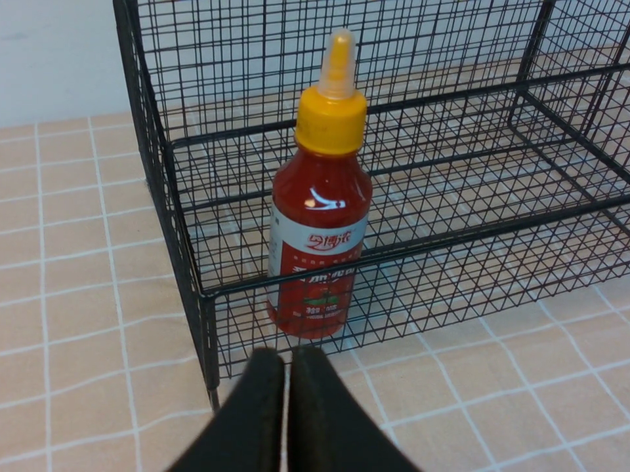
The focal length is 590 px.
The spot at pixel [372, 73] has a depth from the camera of 25.0 inches.
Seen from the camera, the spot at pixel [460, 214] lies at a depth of 19.5 inches.
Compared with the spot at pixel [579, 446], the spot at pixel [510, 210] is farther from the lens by 6.1 inches.
